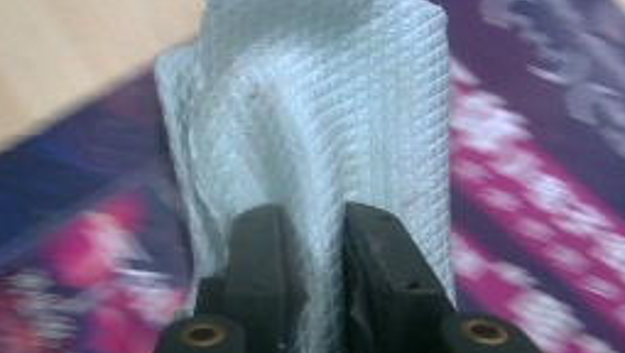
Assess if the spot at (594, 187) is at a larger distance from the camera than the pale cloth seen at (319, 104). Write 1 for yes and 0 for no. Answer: 1
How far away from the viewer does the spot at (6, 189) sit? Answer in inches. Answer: Somewhere near 4.4 inches.
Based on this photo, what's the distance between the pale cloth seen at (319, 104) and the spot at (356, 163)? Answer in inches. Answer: It's about 0.5 inches.
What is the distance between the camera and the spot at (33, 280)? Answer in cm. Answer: It's roughly 10.4 centimetres from the lens.
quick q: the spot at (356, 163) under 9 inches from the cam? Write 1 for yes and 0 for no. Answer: 1
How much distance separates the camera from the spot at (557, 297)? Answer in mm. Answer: Approximately 122 millimetres.
